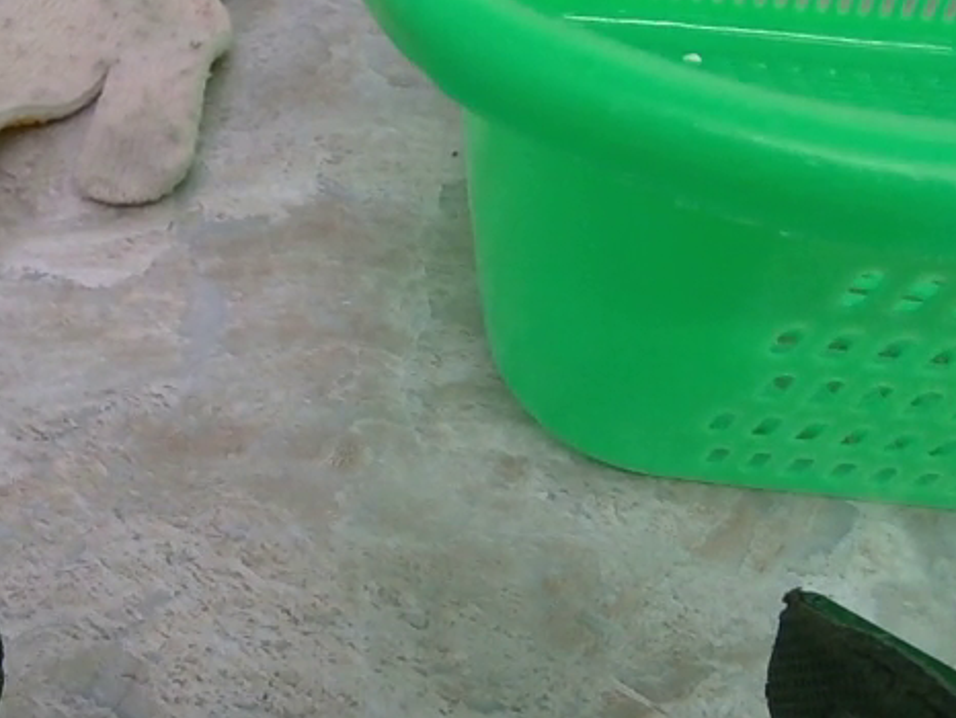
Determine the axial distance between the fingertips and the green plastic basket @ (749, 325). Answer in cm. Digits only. 3.4
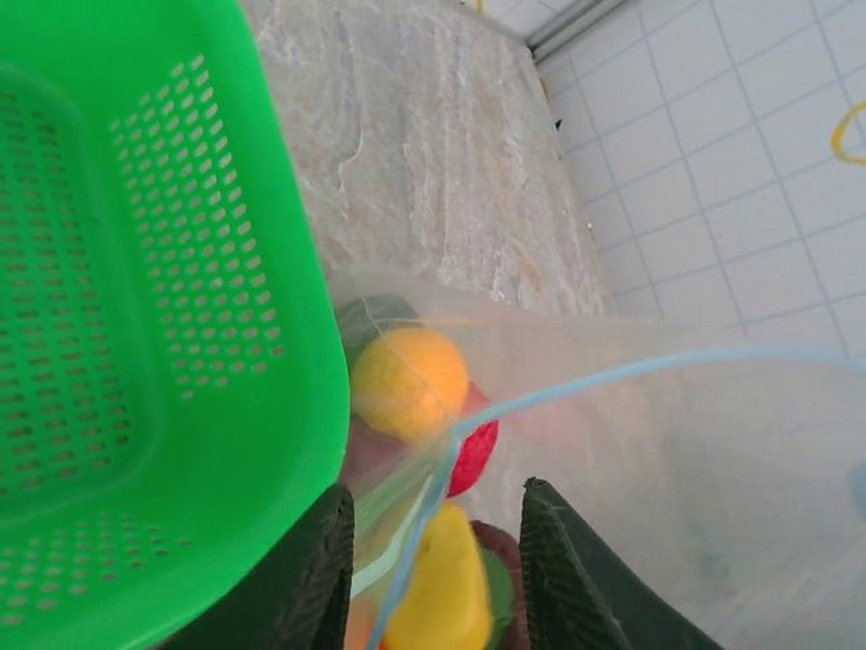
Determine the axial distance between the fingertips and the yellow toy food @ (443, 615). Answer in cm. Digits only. 5.9
